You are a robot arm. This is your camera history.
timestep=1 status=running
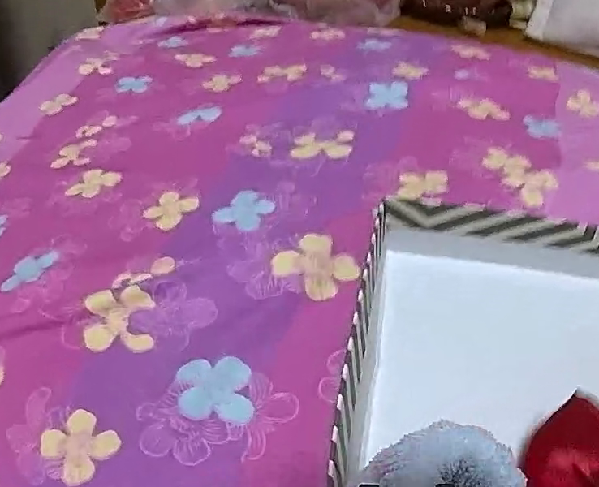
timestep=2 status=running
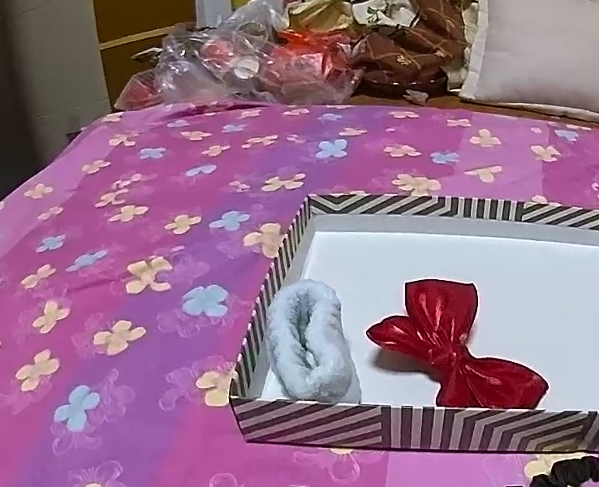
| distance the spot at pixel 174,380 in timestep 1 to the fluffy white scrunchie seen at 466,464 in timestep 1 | 15 cm |
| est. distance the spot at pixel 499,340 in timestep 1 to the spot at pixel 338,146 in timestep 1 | 20 cm |
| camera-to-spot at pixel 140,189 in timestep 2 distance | 59 cm |
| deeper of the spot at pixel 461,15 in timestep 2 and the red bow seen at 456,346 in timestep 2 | The spot at pixel 461,15 in timestep 2 |
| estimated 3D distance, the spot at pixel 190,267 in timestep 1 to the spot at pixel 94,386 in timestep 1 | 9 cm |
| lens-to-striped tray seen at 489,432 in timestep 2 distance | 22 cm |
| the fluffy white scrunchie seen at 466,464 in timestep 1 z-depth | 11 cm |
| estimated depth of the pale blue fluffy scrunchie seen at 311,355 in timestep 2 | 26 cm |
